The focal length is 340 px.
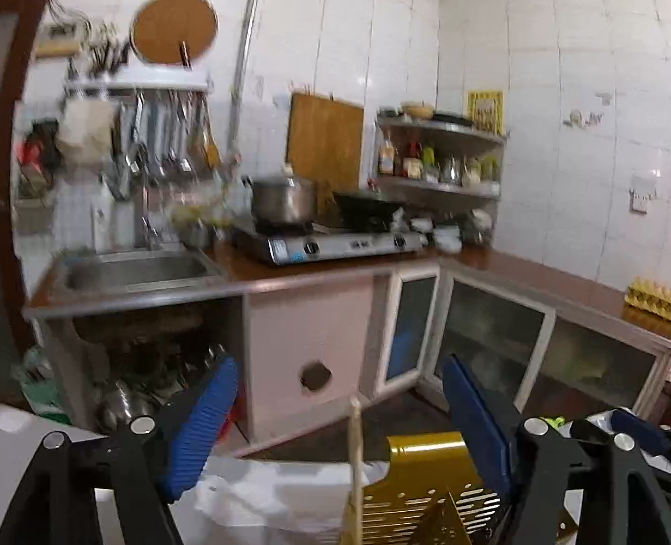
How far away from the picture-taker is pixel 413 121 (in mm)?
1613

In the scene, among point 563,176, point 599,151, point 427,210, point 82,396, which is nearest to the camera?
point 82,396

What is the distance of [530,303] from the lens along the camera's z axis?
1133 mm

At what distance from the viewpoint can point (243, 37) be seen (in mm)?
1170

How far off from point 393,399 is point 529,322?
76.8 cm

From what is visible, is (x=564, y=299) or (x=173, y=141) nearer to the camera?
(x=564, y=299)

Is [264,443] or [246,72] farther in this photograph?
[246,72]

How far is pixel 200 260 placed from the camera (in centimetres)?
106.4

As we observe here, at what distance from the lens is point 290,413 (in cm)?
123.8

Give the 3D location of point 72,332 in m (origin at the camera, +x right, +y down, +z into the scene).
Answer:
(-0.890, 0.201, 0.873)

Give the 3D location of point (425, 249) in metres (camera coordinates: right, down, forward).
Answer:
(0.423, -0.109, 1.538)

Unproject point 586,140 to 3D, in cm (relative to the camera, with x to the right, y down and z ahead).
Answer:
(128.5, -67.7, 127.7)

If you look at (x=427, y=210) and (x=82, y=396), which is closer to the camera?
(x=82, y=396)

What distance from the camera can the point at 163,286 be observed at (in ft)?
2.60

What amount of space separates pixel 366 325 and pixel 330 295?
27.4 centimetres

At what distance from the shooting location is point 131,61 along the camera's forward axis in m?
0.94

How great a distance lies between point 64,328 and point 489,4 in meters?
2.73

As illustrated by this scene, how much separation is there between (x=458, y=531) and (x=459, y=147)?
196.6cm

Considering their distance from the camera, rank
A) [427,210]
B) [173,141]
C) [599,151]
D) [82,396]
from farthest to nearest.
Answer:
[427,210]
[599,151]
[173,141]
[82,396]

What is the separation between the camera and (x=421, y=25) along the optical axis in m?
1.74

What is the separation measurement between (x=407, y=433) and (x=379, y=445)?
0.16 m

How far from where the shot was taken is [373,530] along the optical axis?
0.20 metres

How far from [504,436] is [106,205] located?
1323 mm
